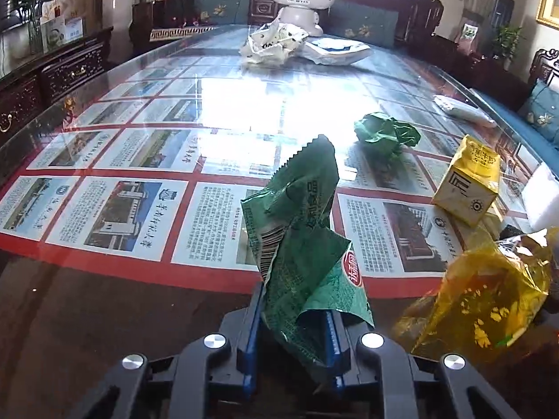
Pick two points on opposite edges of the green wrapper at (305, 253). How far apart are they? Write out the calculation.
True size: about 4.0 cm
Edges: (257, 264), (350, 243)
Size in pixels = sqrt((350 - 257)^2 + (264 - 243)^2) = 95 px
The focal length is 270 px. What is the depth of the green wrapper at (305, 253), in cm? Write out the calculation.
Distance = focal length * true size / size in pixels = 270 * 4.0 / 95 = 11.4 cm
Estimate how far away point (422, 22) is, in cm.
152.2
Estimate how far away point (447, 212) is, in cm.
20.9
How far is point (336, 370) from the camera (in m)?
0.074
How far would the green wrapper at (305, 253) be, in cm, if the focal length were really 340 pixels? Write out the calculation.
Distance = focal length * true size / size in pixels = 340 * 4.0 / 95 = 14.3 cm
